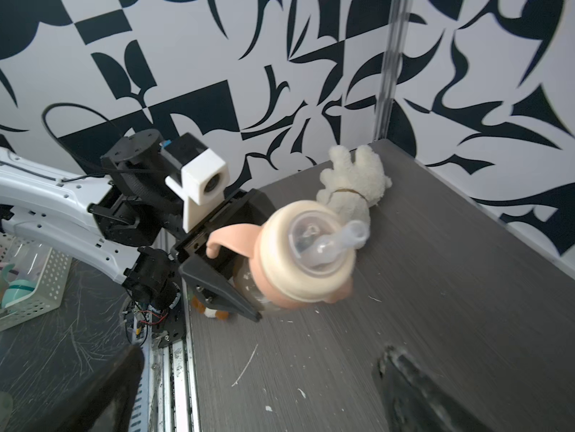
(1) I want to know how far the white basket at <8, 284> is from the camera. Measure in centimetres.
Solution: The depth is 53.2 centimetres.
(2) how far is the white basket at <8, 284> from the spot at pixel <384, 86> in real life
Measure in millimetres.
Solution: Just about 1141 millimetres.
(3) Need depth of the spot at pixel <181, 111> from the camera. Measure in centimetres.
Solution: About 60.3 centimetres from the camera.
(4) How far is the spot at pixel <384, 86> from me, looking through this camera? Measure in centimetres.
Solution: 77.2 centimetres.
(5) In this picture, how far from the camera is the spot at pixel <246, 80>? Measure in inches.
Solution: That's 24.5 inches.
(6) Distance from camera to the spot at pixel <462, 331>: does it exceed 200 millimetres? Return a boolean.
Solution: true
